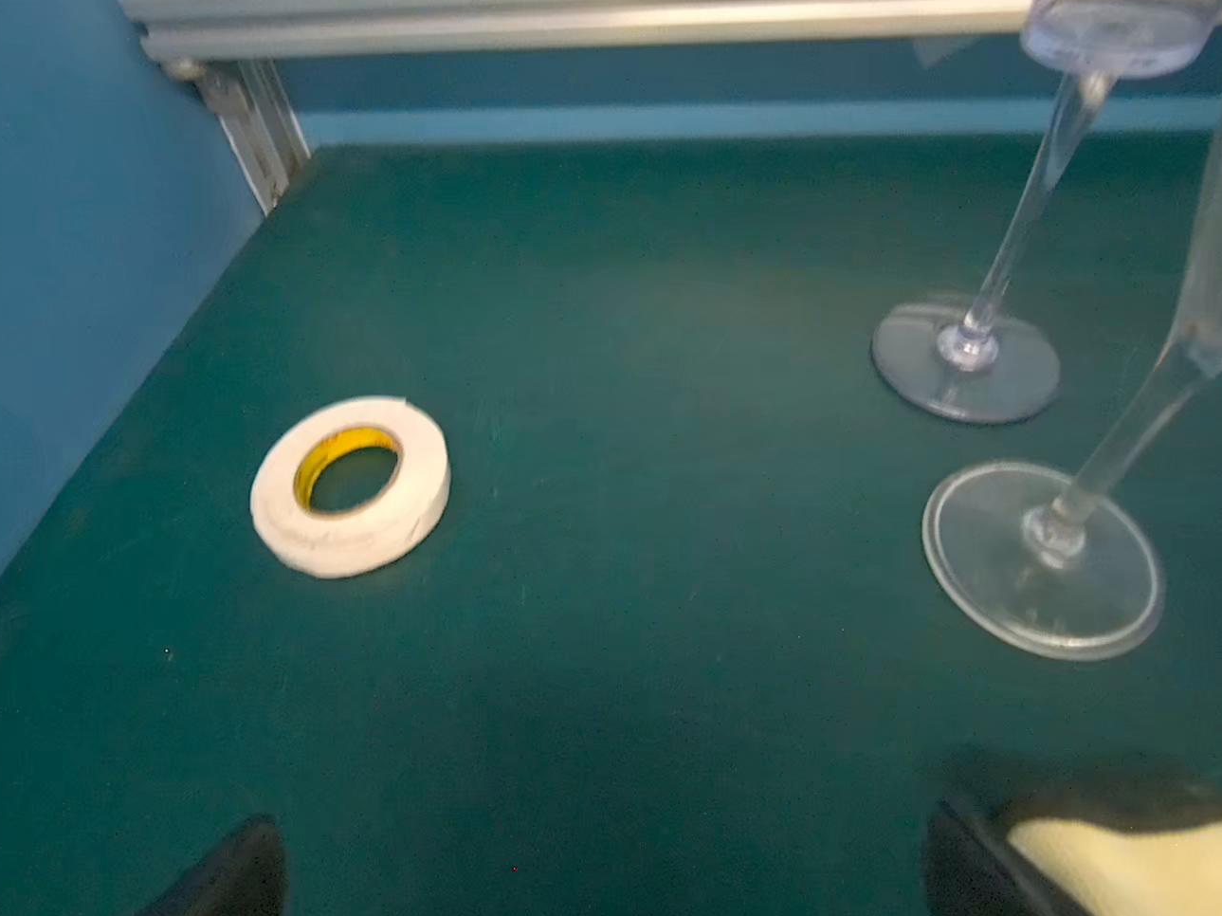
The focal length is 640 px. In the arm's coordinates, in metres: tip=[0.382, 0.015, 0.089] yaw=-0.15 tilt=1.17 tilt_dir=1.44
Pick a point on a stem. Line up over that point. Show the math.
Stem: pixel (965, 344)
Going straight down, the gripper lands at: (615, 908)
Offset right in the picture ≈ 0.150 m
Offset up in the picture ≈ 0.180 m
Picture right, in the arm's axes = (cos(yaw), sin(yaw)) = (cos(-0.15), sin(-0.15)) = (0.989, -0.149)
Picture up, in the arm's axes = (-sin(yaw), cos(yaw)) = (0.149, 0.989)
Move = offset right * picture right + offset up * picture up = 0.150 * (0.989, -0.149) + 0.180 * (0.149, 0.989) = (0.175, 0.156) m
Goal = tip + move = (0.382, 0.015) + (0.175, 0.156) = (0.557, 0.171) m
Length of the move = sqrt(0.175^2 + 0.156^2) = 0.234 m
Lined up already (within 0.02 m)? 0.234 >= 0.02, so no
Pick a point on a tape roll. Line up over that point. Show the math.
Tape roll: pixel (334, 545)
Going straight down, the gripper lands at: (615, 908)
Offset right in the picture ≈ -0.097 m
Offset up in the picture ≈ 0.101 m
Picture right, in the arm's axes = (cos(yaw), sin(yaw)) = (cos(-0.15), sin(-0.15)) = (0.989, -0.149)
Picture up, in the arm's axes = (-sin(yaw), cos(yaw)) = (0.149, 0.989)
Move = offset right * picture right + offset up * picture up = -0.097 * (0.989, -0.149) + 0.101 * (0.149, 0.989) = (-0.081, 0.114) m
Goal = tip + move = (0.382, 0.015) + (-0.081, 0.114) = (0.301, 0.129) m
Length of the move = sqrt((-0.081)^2 + 0.114^2) = 0.140 m
Lined up already (within 0.02 m)? 0.140 >= 0.02, so no
